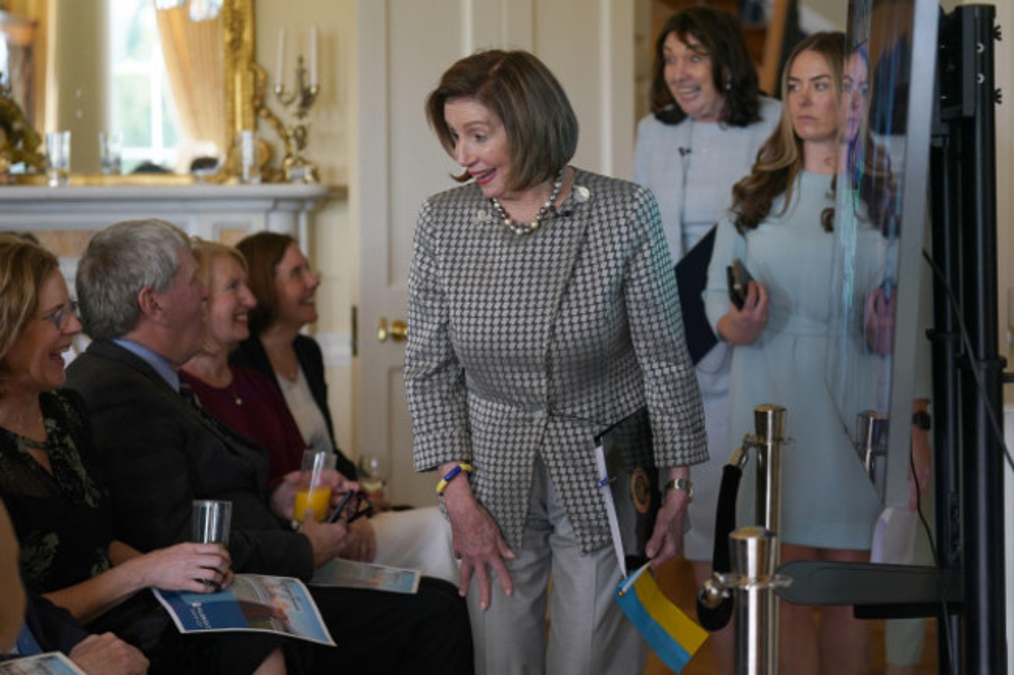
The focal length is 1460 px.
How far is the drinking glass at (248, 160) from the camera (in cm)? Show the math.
Opposite edges: (247, 130), (250, 183)
Physical span ≈ 21.6 cm
Span in pixels = √((250 - 247)² + (183 - 130)²) = 53 px
Distance from the camera = focal length · physical span / span in pixels = 1460 · 21.6 / 53 = 595.0 cm
